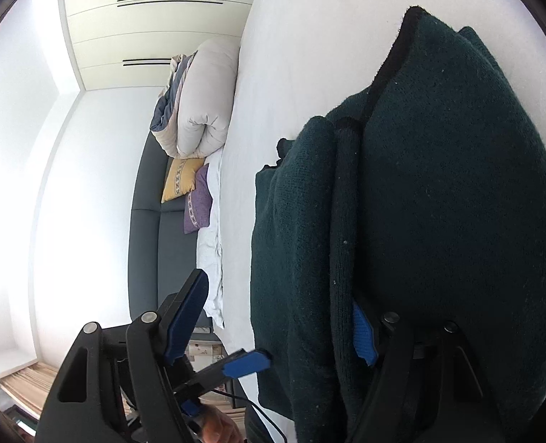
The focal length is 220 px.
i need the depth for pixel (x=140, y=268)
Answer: 1.45 metres
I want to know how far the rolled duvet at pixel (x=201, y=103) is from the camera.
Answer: 0.89 metres
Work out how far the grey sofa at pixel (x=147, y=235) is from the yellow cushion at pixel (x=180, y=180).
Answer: 0.54 metres
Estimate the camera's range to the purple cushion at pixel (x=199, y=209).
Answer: 1.23 metres
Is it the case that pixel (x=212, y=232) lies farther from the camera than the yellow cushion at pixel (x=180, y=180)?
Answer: no
